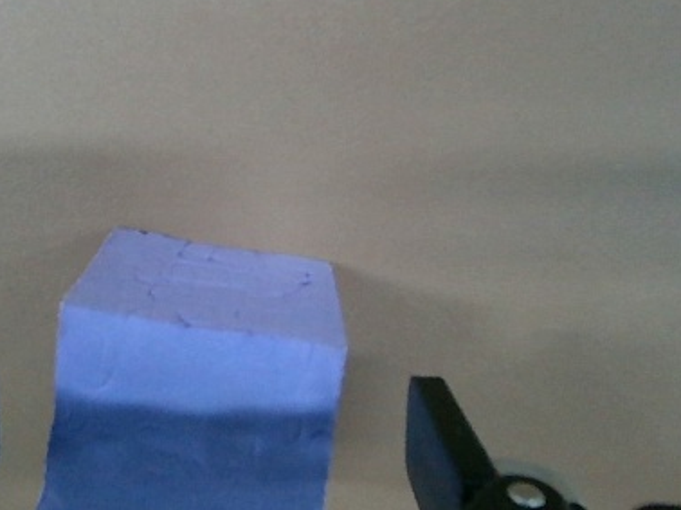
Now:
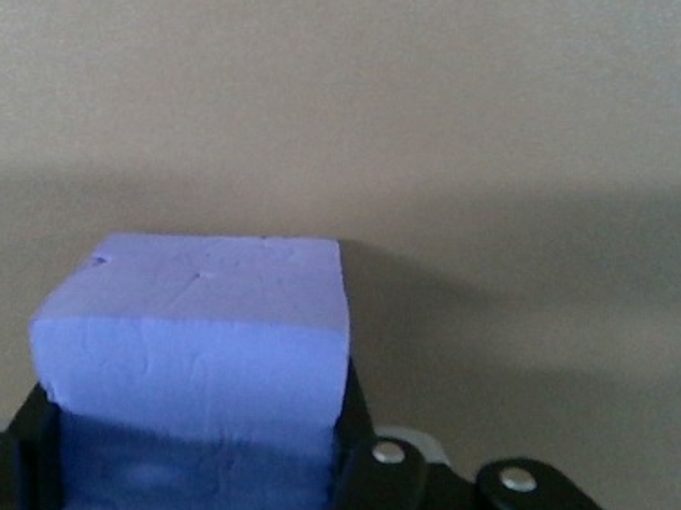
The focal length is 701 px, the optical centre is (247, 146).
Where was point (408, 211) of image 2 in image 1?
out of view
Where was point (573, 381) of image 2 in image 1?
[610, 11]
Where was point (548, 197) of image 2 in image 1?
out of view
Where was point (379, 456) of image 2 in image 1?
on the gripper
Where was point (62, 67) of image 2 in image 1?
out of view
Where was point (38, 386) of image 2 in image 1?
on the gripper
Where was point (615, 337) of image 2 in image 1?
out of view
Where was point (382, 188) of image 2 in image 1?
out of view
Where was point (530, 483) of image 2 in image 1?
on the gripper
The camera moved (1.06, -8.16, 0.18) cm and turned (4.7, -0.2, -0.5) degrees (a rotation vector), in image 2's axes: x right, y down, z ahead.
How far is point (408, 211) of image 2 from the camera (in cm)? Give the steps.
In image 1: out of view, so can't triangulate
Depth ~ 18.1 cm
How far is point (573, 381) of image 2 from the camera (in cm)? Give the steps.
In image 1: (610, 11)
Lens distortion: small
Corrected for the turn = (610, 11) rotated by (-4.7, 0.2, 0.5) degrees = (610, 73)
Shift in y = 73 - 381 = -308 px
Pixels from centre = 73 - 146 = -73 px
Depth = (focal length * move down - pixels from centre * move ahead) / shift = (701 * (-8.16) - (-73) * 0.18) / (-308) = (-5720.16 - (-13.14)) / (-308) = -5707.02 / (-308) = 18.5 cm
